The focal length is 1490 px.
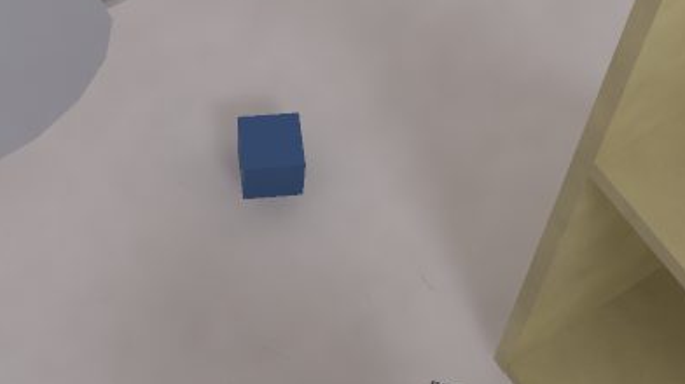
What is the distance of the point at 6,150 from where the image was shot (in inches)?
12.34

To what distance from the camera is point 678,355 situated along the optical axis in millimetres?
701

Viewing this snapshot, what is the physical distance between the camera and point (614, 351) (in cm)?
70.0

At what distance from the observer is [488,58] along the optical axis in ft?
2.581

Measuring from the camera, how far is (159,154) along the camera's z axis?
74.5 cm

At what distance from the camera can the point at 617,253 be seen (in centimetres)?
65.0
